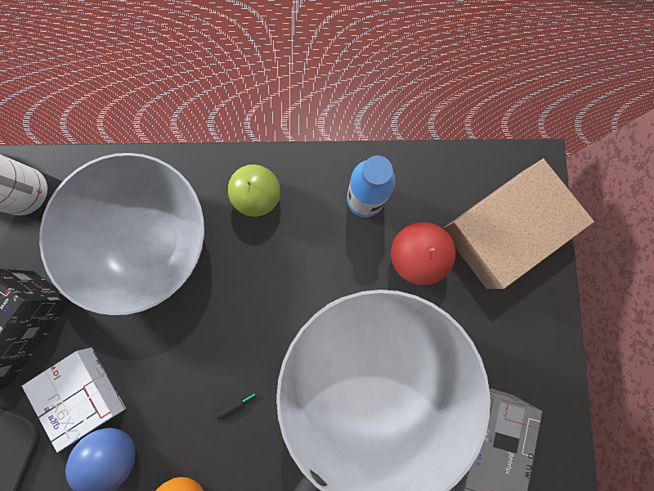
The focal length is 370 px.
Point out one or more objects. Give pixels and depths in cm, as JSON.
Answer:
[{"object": "ball", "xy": [100, 461], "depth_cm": 38.9}, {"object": "pot", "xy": [382, 396], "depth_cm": 45.2}, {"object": "box", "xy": [517, 226], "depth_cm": 43.4}, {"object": "bowl", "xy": [122, 234], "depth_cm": 47.7}]

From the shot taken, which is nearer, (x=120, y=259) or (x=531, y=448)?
(x=531, y=448)

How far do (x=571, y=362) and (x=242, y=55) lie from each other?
1562 millimetres

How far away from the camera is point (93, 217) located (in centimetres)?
46.2

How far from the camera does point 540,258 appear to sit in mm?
429

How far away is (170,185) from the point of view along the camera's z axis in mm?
458

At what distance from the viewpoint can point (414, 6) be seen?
5.113 ft

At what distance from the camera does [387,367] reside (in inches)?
17.98

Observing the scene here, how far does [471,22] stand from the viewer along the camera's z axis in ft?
5.086

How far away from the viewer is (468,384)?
0.389 metres

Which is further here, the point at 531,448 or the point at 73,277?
the point at 73,277

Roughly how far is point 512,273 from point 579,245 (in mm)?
234

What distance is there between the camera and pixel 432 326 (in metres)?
0.452

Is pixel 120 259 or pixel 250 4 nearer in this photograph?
pixel 120 259

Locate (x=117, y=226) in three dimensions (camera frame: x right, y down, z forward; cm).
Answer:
(-27.0, -2.5, 47.6)

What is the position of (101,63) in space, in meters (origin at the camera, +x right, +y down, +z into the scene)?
(-0.929, -0.750, 1.524)

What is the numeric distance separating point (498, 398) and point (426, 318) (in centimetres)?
11.1

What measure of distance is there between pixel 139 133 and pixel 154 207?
1.206 meters
